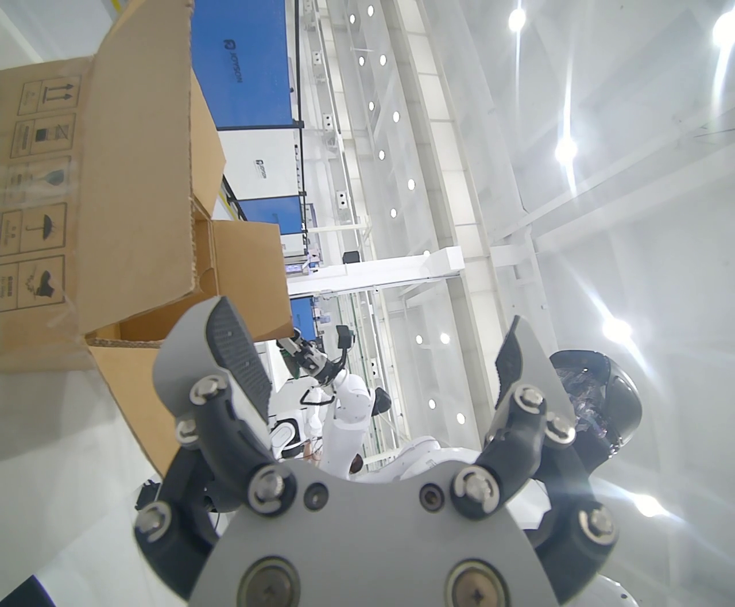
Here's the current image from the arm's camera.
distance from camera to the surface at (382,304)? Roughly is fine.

23 feet

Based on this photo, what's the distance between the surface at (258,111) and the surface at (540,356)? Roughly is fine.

11 feet

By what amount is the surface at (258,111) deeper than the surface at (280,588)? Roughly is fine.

8 feet

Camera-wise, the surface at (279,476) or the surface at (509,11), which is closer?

The surface at (279,476)

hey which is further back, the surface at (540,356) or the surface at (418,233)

The surface at (418,233)

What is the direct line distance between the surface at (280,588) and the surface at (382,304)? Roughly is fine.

23 feet

